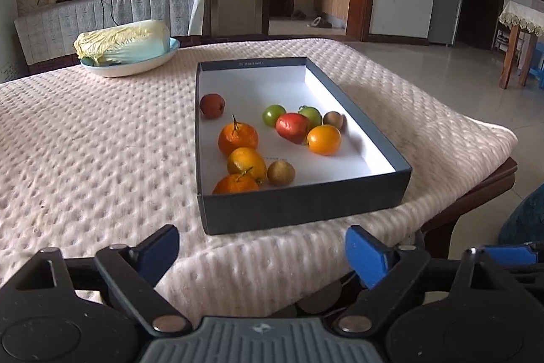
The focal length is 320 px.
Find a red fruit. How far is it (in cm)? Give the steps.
Position in the image: (290, 125)
Edges: (277, 120), (307, 132)
Span in pixels = sqrt((307 - 277)**2 + (132 - 120)**2) = 32 px
Physical span ~ 3.4 cm
Distance from the camera = focal length * physical span / span in pixels = 320 * 3.4 / 32 = 34.0 cm
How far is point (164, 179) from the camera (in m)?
0.291
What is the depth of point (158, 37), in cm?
52.4
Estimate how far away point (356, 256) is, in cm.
12.3
